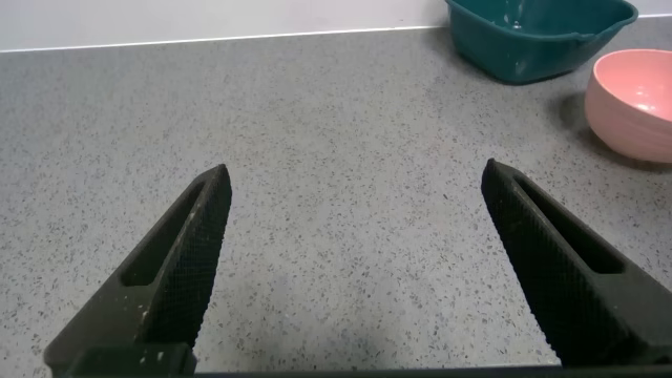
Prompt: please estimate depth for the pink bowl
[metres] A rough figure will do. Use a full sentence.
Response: The pink bowl appears at a camera distance of 0.39 m.

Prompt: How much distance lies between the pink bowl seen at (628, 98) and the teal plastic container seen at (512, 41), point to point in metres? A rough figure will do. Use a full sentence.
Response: The pink bowl seen at (628, 98) and the teal plastic container seen at (512, 41) sit about 0.15 m from each other.

